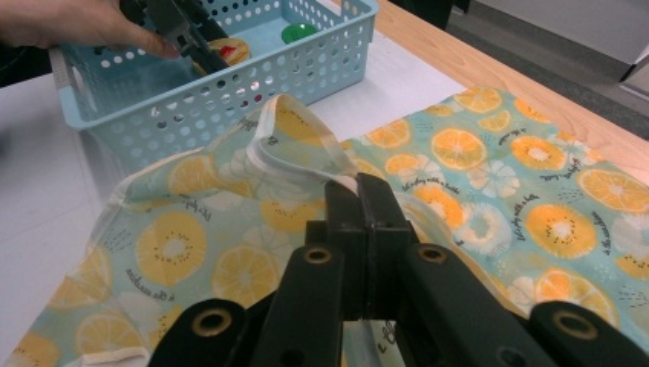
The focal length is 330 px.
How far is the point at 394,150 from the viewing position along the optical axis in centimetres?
31.3

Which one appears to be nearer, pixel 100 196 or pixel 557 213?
pixel 557 213

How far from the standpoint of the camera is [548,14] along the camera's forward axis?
1400 mm

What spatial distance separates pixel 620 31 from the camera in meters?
1.23

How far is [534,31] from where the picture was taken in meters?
1.46

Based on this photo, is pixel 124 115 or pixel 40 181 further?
pixel 40 181

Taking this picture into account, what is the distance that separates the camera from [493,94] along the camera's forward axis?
346 millimetres

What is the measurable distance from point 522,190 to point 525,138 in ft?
0.21

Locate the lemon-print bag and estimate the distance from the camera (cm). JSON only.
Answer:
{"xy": [459, 176], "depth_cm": 29.3}

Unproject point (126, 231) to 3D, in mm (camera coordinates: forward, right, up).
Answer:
(189, -113, -27)

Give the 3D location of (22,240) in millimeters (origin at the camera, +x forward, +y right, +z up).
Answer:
(283, -259, -49)

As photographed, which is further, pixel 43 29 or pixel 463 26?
pixel 463 26

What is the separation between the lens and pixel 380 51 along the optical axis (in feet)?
1.39

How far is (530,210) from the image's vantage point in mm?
267

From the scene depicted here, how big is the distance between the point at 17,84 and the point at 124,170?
239 mm

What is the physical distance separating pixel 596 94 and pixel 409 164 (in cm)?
141.9

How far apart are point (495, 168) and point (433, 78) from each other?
144 mm

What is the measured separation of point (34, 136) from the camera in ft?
1.18
